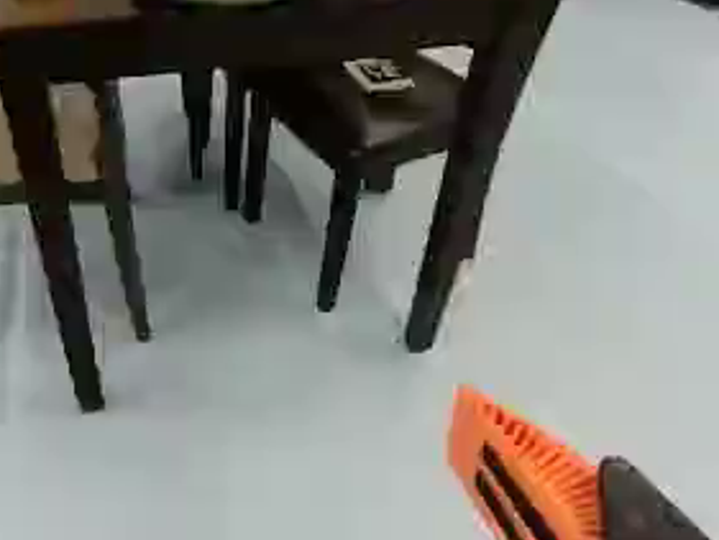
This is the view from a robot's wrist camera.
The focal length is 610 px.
What is the distance between the camera and the table at [213, 39]?
2.4 ft.
If you measured from the camera, would the dark chair seat at [336, 113] or point [710, 239] be closer?
The dark chair seat at [336, 113] is in front.
What is the distance between the camera and point [354, 367]?
Estimated at 4.2 ft.
